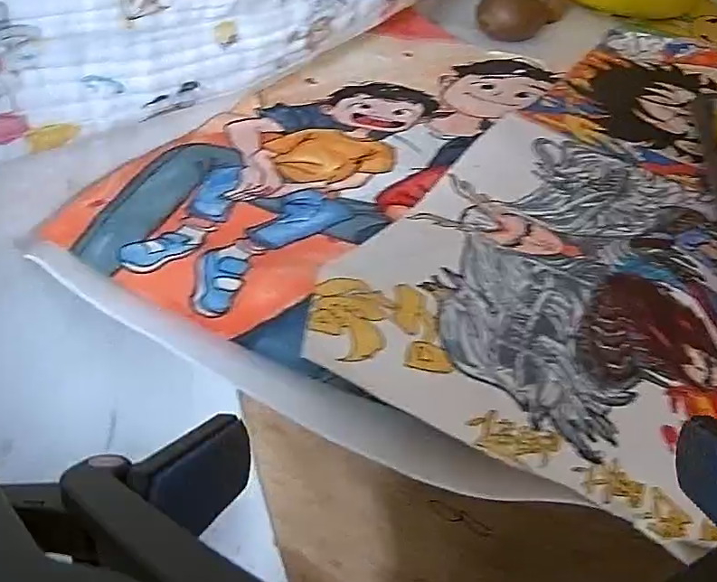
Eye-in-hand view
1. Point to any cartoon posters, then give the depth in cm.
(532, 264), 30.0 centimeters
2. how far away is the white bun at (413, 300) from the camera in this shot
can't see any white bun
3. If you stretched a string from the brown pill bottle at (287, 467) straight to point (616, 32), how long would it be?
no brown pill bottle in view
